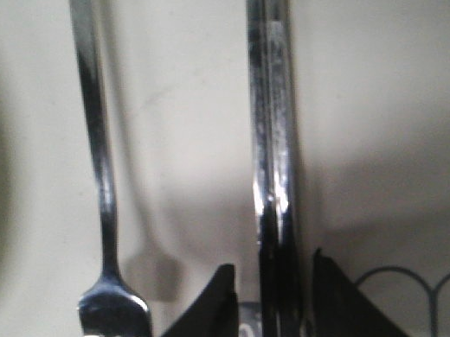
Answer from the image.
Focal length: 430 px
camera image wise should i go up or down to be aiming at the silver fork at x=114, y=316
Down

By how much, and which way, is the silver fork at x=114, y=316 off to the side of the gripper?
5 cm to the left

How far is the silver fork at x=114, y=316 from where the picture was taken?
13 cm

